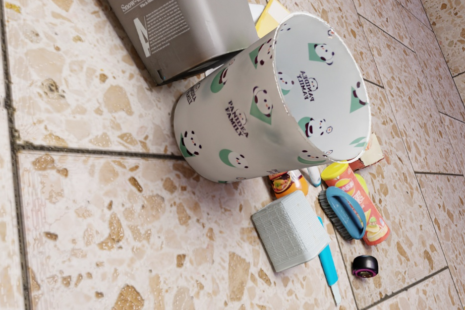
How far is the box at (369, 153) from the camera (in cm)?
122.5
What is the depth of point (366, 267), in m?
0.993
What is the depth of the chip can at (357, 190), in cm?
108.3
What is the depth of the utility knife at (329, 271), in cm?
93.7
